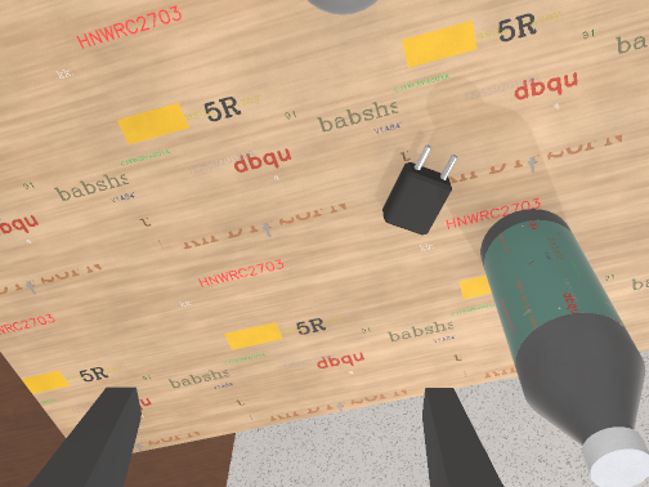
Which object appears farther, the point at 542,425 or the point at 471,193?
the point at 542,425

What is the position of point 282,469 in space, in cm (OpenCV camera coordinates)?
(-5.9, 32.0, 92.7)

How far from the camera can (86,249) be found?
0.48 meters

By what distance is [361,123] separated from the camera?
41.6 centimetres

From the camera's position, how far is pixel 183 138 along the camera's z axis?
1.398 feet

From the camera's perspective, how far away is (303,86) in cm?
40.4

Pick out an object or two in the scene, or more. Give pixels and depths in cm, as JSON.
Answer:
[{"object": "bottle", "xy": [568, 343], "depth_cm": 34.0}, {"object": "charger", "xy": [417, 195], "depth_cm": 42.3}]

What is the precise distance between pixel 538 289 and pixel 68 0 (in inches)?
12.82

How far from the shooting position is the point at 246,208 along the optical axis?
45.4 cm

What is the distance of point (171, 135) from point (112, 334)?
0.611 feet

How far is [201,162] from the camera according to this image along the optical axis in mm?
436

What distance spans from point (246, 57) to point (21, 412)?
1.61 m

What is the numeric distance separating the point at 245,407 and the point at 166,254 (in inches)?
6.58

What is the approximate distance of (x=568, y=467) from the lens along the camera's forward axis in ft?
2.61

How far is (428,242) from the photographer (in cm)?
46.7

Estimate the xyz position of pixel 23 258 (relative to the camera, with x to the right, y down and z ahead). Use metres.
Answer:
(-0.222, 0.011, 0.483)

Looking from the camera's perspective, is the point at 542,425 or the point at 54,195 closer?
the point at 54,195
